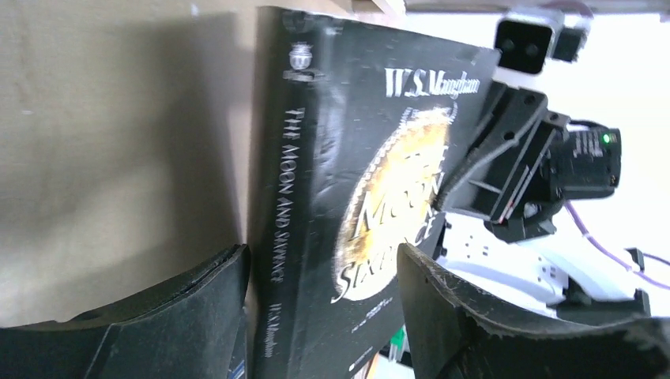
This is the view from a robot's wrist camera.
pixel <101, 76> distance to camera: 15.8 cm.
camera range to pixel <280, 146>: 10.8 cm.
estimated depth of pixel <284, 55>: 9.5 cm.
range to pixel <303, 249>: 13.2 cm.
